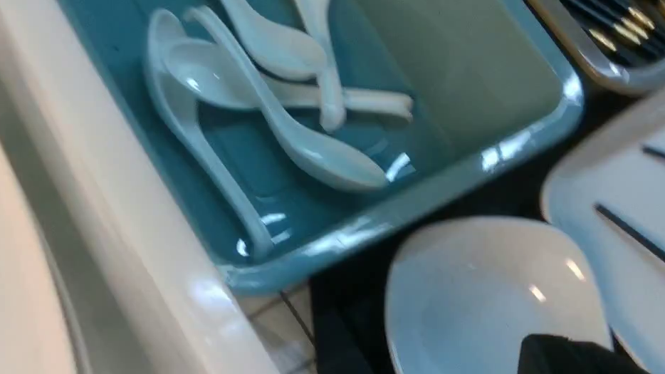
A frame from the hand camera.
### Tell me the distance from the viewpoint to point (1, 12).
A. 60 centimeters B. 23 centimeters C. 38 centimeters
B. 23 centimeters

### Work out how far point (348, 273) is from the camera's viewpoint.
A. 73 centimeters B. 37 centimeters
B. 37 centimeters

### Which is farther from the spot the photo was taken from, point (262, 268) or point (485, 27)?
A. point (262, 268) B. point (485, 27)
B. point (485, 27)

